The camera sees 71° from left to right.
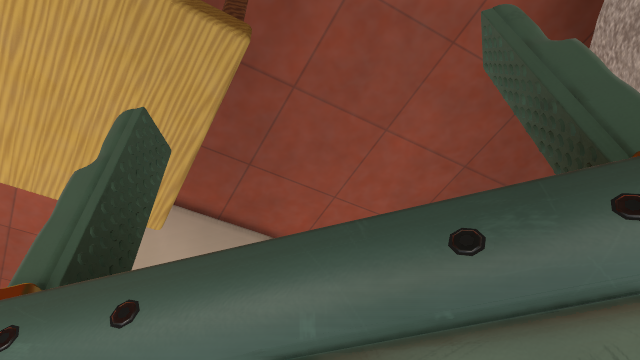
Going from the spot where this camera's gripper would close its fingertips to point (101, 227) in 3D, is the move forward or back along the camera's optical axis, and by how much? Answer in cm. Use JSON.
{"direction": "back", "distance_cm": 3.5}

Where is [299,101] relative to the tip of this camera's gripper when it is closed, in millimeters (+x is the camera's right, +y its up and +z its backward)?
(-53, 184, -1084)

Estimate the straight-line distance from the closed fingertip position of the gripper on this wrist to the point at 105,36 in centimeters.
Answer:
56.9

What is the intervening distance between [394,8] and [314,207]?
683mm

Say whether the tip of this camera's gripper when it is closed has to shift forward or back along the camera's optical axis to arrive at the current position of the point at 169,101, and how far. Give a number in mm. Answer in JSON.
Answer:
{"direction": "forward", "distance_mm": 531}

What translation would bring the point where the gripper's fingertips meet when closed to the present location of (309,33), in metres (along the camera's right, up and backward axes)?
(-0.023, 0.331, -0.961)

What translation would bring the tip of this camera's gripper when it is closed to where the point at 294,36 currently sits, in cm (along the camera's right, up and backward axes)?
(-6.0, 32.4, -96.4)

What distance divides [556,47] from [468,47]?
113.8cm

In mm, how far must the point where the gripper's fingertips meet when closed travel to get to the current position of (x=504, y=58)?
60

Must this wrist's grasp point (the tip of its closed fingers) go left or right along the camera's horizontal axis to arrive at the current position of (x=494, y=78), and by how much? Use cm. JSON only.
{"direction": "right", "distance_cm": 5.5}

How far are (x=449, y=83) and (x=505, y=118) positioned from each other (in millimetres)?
220

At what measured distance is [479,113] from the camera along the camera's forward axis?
1287 mm

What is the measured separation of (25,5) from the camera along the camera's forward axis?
0.580m

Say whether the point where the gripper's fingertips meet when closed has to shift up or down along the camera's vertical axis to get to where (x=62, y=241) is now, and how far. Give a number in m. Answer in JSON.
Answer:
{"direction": "down", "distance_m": 0.045}

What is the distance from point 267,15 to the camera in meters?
1.077

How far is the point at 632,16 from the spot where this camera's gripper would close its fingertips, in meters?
0.582

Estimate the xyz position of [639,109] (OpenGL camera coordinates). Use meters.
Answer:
(0.061, 0.014, -0.086)

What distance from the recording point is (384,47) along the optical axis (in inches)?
45.03

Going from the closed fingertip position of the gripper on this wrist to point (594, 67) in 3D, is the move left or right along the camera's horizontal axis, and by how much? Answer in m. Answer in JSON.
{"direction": "right", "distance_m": 0.064}

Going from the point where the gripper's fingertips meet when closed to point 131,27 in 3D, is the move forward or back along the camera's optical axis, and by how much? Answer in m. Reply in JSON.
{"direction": "forward", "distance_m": 0.456}
